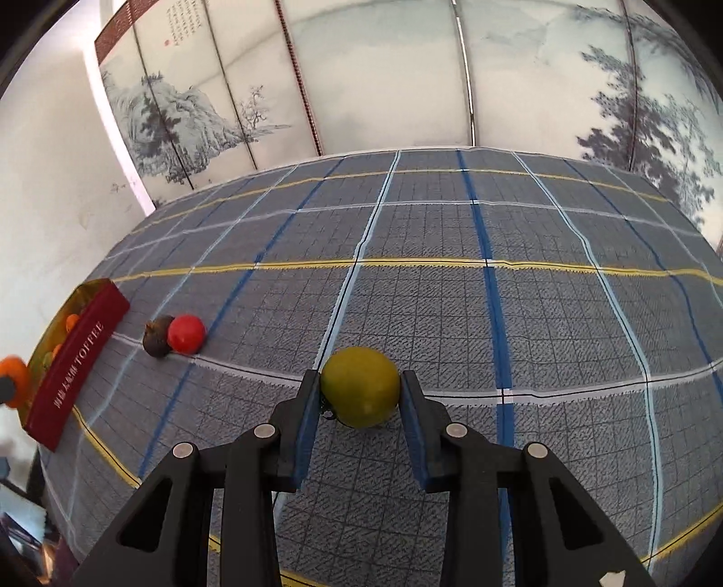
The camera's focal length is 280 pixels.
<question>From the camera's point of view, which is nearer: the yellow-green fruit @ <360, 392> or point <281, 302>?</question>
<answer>yellow-green fruit @ <360, 392></answer>
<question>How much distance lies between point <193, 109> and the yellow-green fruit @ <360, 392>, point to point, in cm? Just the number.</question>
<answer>150.7</answer>
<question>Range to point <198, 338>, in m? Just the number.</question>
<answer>0.184</answer>
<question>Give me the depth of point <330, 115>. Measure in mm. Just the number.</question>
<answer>718</answer>
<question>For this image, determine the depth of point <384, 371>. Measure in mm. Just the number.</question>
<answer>114</answer>
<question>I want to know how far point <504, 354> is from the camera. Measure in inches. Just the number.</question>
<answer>5.5</answer>
